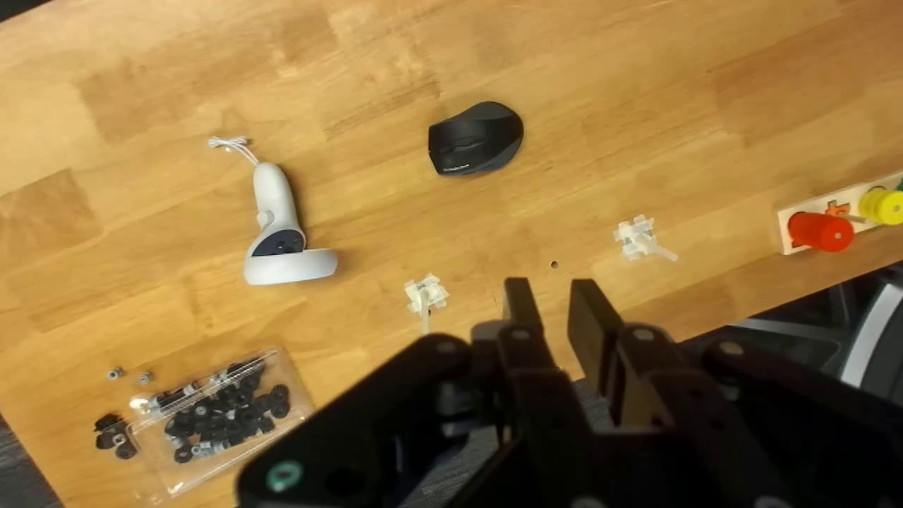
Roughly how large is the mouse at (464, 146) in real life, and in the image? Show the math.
Real size ≈ 10.5 cm
Opposite edges: (432, 162), (521, 120)
Apparent size = √((521 - 432)² + (162 - 120)²) = 98 px
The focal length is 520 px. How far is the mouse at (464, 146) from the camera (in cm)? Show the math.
Depth = focal length · real size / apparent size = 520 · 10.5 / 98 = 55.7 cm
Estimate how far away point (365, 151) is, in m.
0.56
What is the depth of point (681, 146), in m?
0.57
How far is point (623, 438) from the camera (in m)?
0.09
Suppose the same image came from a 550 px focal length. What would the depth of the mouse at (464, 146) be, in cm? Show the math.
Depth = focal length · real size / apparent size = 550 · 10.5 / 98 = 58.9 cm
